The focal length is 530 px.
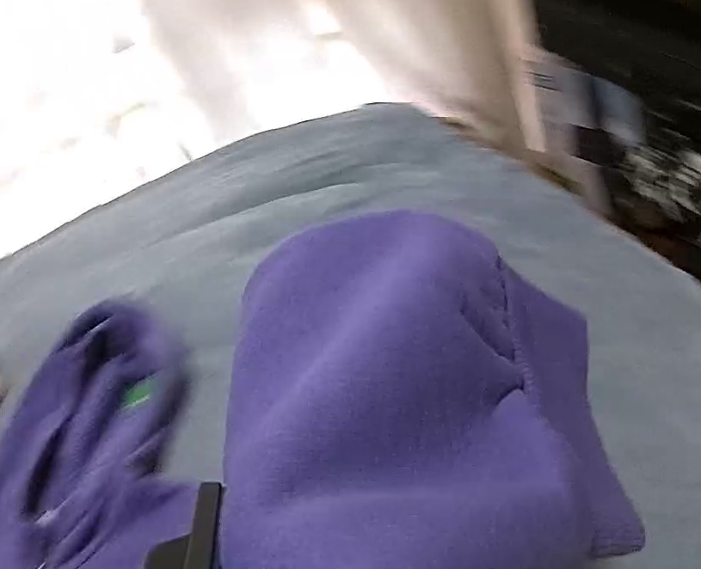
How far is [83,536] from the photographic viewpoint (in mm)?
327

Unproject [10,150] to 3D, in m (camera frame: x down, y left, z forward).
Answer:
(-0.374, 0.835, 1.107)

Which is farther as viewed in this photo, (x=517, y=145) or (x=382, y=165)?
(x=517, y=145)

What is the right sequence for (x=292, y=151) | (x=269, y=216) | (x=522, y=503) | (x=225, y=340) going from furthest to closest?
1. (x=292, y=151)
2. (x=269, y=216)
3. (x=225, y=340)
4. (x=522, y=503)

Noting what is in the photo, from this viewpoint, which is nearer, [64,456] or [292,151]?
[64,456]

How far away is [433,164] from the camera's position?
29.29 inches

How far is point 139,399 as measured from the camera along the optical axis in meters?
0.46

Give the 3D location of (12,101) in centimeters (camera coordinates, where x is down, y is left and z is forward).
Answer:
(-48.9, 79.9, 105.3)

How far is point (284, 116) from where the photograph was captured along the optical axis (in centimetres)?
118.9

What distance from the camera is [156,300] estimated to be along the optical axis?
0.64m

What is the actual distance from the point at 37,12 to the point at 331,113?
0.75 metres

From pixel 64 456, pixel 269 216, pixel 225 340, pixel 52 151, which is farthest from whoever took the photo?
pixel 52 151

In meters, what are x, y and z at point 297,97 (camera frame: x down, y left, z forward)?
(-0.438, 0.109, 1.172)

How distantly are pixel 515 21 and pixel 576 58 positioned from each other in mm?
298

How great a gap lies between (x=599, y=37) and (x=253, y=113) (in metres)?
0.78

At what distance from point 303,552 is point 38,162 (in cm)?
136.4

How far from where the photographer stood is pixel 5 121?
1.07m

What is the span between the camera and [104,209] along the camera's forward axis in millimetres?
1111

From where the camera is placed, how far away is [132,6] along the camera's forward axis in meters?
1.01

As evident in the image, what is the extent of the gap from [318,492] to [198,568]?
0.079ft

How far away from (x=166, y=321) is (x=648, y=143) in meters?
0.80

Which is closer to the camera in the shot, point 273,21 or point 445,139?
point 445,139

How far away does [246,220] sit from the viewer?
764 mm
